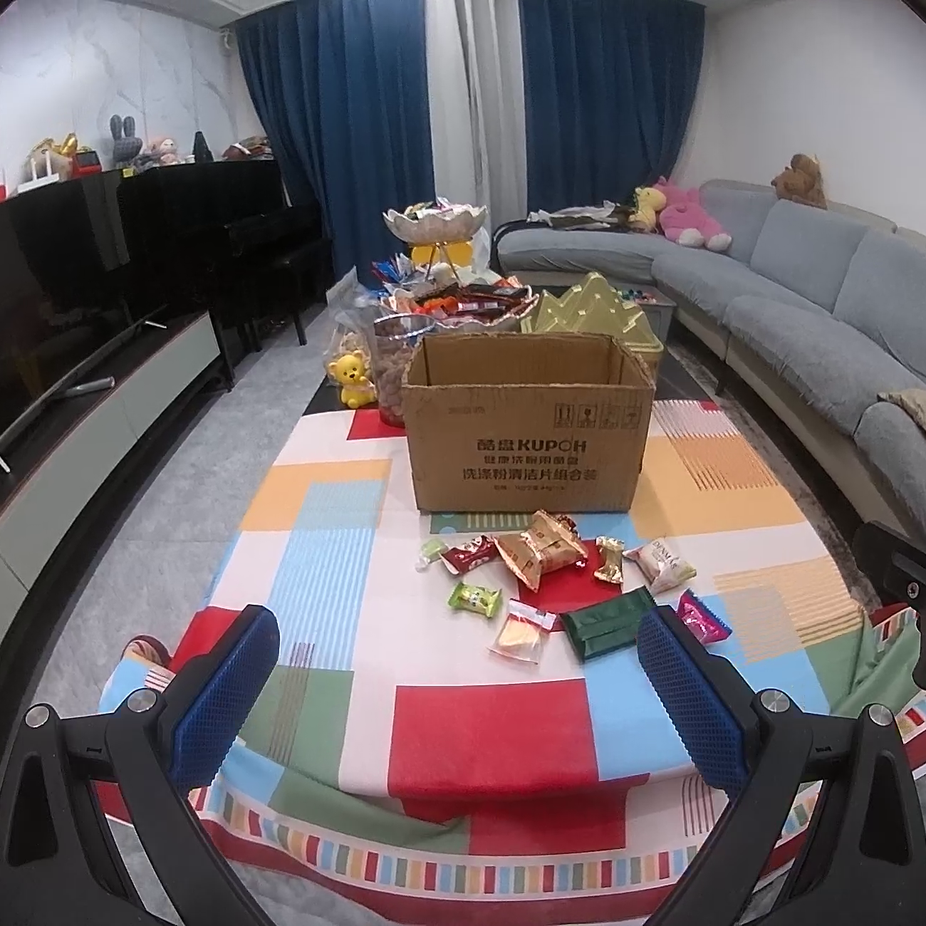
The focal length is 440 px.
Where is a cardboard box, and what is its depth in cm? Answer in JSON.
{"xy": [516, 422], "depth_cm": 39.0}
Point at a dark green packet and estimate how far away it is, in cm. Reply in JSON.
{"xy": [603, 628], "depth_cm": 33.9}
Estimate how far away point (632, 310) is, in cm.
56.4
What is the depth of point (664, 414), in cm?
60.8
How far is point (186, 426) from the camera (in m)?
1.550
